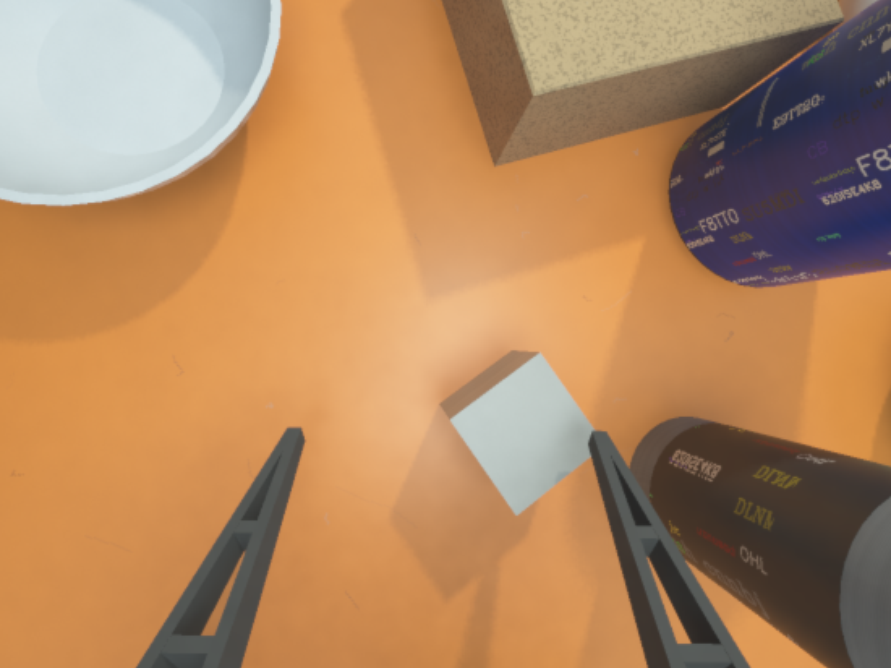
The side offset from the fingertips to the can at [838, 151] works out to 3.9 in right.
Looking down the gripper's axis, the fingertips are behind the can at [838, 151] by 1.4 in.
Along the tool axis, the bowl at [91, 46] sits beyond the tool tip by 4.2 in.
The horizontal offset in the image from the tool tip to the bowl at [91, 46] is 5.2 in left.
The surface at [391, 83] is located 5.4 in from the end effector's fingertips.
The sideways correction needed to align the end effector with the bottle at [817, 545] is 3.2 in right.
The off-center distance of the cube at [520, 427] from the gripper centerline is 0.9 in right.
